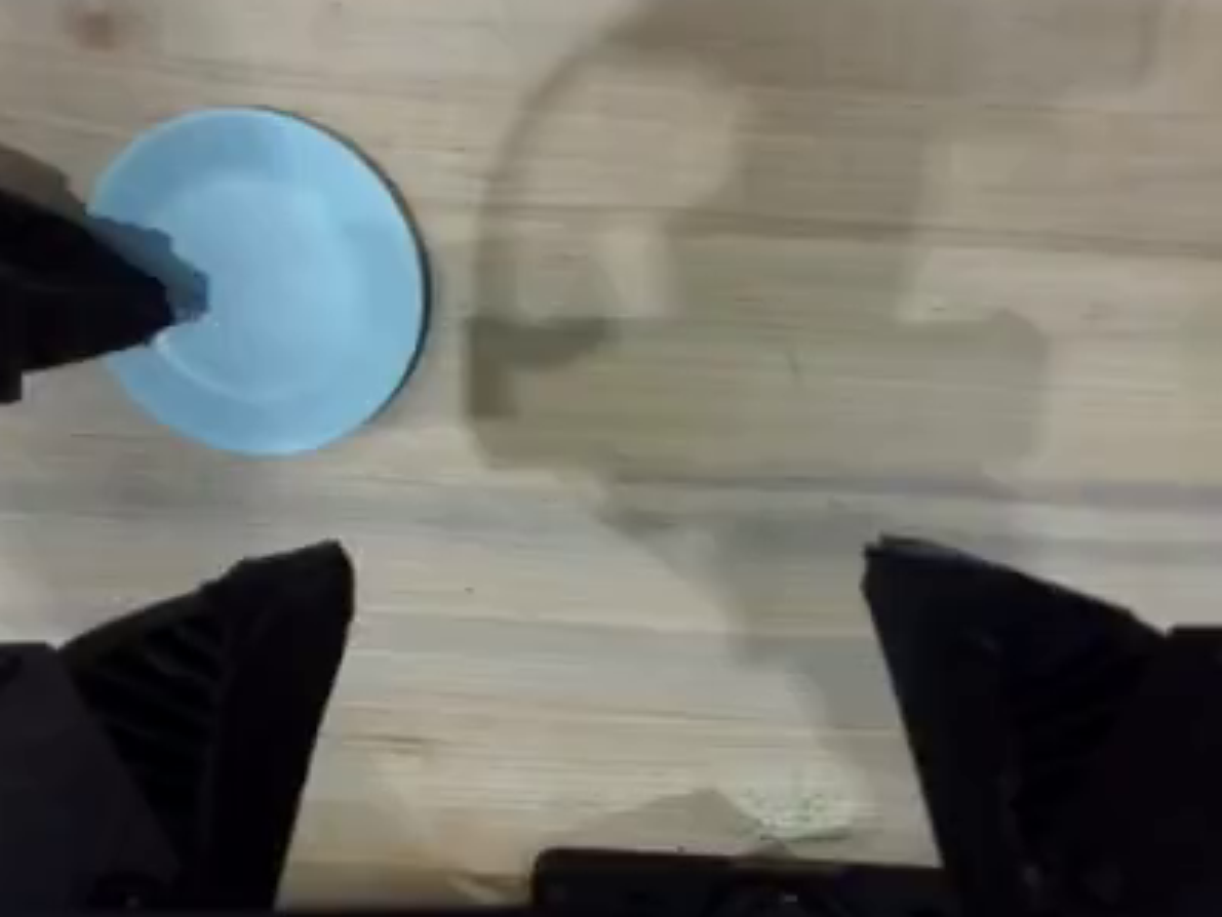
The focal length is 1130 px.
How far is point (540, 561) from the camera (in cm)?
41.1
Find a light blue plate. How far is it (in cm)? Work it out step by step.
Location: (275, 370)
Edge pixels: (242, 109), (284, 454)
Span in pixels = √((284 - 242)² + (454 - 109)²) = 348 px
Actual span ≈ 11.4 cm
Depth = focal length × actual span / span in pixels = 1130 × 11.4 / 348 = 37.0 cm
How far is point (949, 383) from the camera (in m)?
0.39
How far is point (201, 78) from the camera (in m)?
0.36
